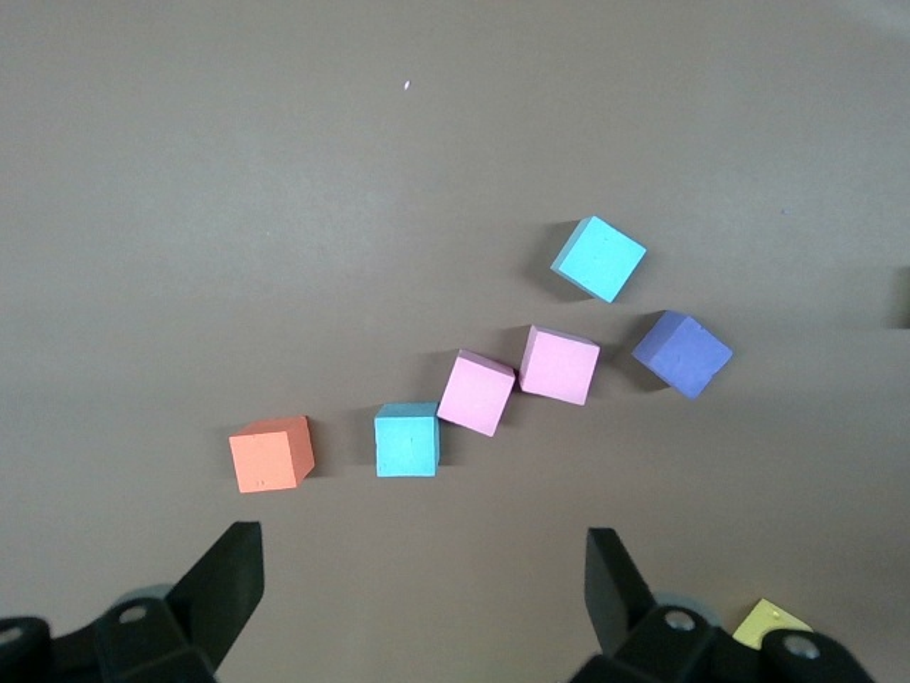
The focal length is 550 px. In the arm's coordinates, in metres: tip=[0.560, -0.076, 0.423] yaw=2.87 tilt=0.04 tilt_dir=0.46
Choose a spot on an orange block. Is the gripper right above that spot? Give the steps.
Orange block: pixel (270, 454)
Where the gripper would land: (460, 368)
Error right in the picture ≈ -0.191 m
Error up in the picture ≈ -0.084 m
Picture right, in the arm's axes = (cos(yaw), sin(yaw)) = (cos(2.87), sin(2.87)) = (-0.963, 0.268)
Picture up, in the arm's axes = (-sin(yaw), cos(yaw)) = (-0.268, -0.963)
Move = error right × picture right + error up × picture up = -0.191 × (-0.963, 0.268) + (-0.084) × (-0.268, -0.963) = (0.206, 0.030) m
Target = tip + move = (0.560, -0.076) + (0.206, 0.030) = (0.766, -0.046) m
Distance to move = √(0.206² + 0.030²) = 0.208 m
Lined up (within 0.02 m)? 0.208 ≥ 0.02, so no
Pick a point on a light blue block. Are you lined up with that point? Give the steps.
Light blue block: pixel (405, 438)
Where the gripper would land: (460, 368)
Error right in the picture ≈ -0.056 m
Error up in the picture ≈ -0.071 m
Picture right, in the arm's axes = (cos(yaw), sin(yaw)) = (cos(2.87), sin(2.87)) = (-0.963, 0.268)
Picture up, in the arm's axes = (-sin(yaw), cos(yaw)) = (-0.268, -0.963)
Move = error right × picture right + error up × picture up = -0.056 × (-0.963, 0.268) + (-0.071) × (-0.268, -0.963) = (0.073, 0.053) m
Target = tip + move = (0.560, -0.076) + (0.073, 0.053) = (0.633, -0.023) m
Distance to move = √(0.073² + 0.053²) = 0.090 m
Lined up (within 0.02 m)? 0.090 ≥ 0.02, so no
